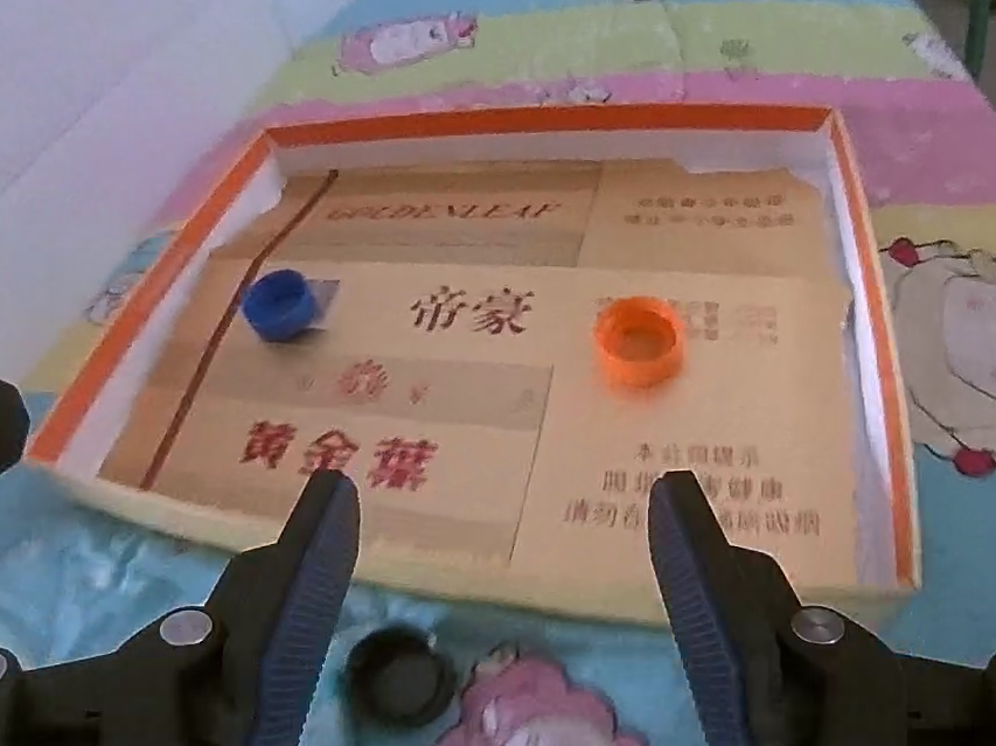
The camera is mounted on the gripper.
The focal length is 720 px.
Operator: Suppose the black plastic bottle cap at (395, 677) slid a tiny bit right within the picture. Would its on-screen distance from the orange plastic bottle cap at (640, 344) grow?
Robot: no
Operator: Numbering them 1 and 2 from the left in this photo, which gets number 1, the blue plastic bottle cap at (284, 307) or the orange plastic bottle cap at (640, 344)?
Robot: the blue plastic bottle cap
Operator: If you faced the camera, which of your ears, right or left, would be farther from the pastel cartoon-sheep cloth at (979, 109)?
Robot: right
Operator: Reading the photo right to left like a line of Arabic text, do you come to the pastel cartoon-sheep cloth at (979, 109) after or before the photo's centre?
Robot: before
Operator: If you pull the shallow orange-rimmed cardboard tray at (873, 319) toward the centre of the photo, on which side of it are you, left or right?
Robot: left
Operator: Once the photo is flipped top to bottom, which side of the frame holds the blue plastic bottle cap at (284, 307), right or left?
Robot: left
